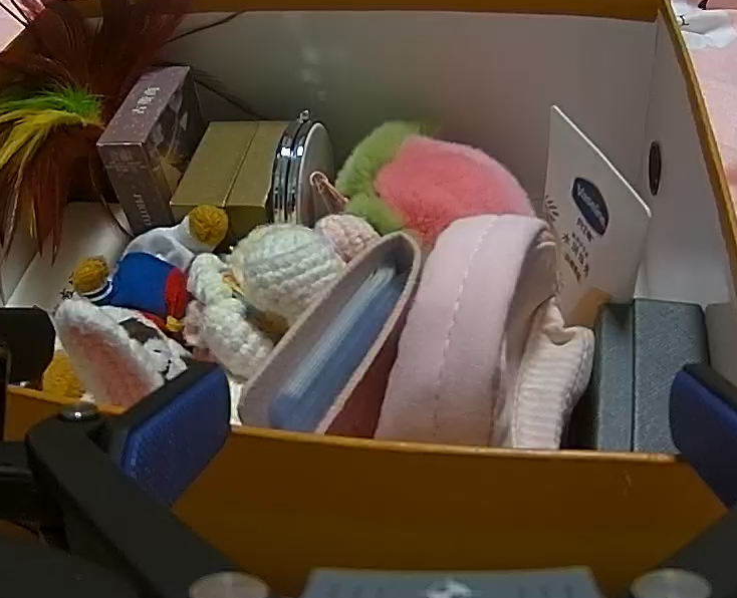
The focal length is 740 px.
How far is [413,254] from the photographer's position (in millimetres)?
211

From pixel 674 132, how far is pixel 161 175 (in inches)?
8.14

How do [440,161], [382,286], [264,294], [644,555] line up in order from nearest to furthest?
1. [644,555]
2. [382,286]
3. [264,294]
4. [440,161]

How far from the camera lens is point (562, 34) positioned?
29.9 centimetres

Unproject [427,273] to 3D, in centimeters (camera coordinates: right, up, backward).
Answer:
(1.4, 0.6, -17.9)

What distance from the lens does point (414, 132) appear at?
1.040ft

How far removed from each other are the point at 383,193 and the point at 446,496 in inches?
6.58

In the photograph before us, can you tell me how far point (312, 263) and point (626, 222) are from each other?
0.320 ft

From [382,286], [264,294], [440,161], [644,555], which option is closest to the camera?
[644,555]

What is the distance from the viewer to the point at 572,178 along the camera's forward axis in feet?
0.767

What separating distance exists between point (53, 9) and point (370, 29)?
0.529 ft

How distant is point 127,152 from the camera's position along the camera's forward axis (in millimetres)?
294

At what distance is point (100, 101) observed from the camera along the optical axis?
324 mm

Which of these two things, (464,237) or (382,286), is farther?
(382,286)

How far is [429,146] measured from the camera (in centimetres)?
30.9

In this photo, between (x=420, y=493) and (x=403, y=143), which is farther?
(x=403, y=143)

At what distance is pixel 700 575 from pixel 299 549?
120mm

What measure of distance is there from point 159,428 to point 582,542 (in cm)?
9.3

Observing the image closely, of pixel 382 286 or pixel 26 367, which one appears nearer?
pixel 26 367

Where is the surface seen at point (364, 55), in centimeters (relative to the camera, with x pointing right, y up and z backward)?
(-0.3, 10.8, -32.5)

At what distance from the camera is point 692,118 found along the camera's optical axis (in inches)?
8.89

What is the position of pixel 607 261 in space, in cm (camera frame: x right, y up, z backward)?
(7.3, 1.1, -22.3)

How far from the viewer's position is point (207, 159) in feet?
1.062
